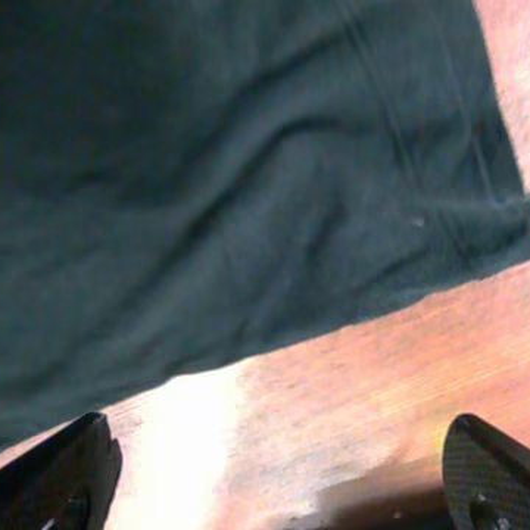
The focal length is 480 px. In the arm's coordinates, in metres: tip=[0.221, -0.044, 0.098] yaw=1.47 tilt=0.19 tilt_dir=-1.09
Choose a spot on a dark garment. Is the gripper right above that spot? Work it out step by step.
Dark garment: pixel (143, 186)
Going straight down, the gripper lands at: (325, 213)
Offset right in the picture ≈ -0.075 m
Offset up in the picture ≈ 0.005 m
Picture right, in the arm's axes = (cos(yaw), sin(yaw)) = (cos(1.47), sin(1.47)) = (0.101, 0.995)
Picture up, in the arm's axes = (-sin(yaw), cos(yaw)) = (-0.995, 0.101)
Move = offset right × picture right + offset up × picture up = -0.075 × (0.101, 0.995) + 0.005 × (-0.995, 0.101) = (-0.013, -0.074) m
Goal = tip + move = (0.221, -0.044) + (-0.013, -0.074) = (0.208, -0.118) m
Length of the move = √((-0.013)² + (-0.074)²) = 0.075 m
Lined up (within 0.02 m)? 0.075 ≥ 0.02, so no
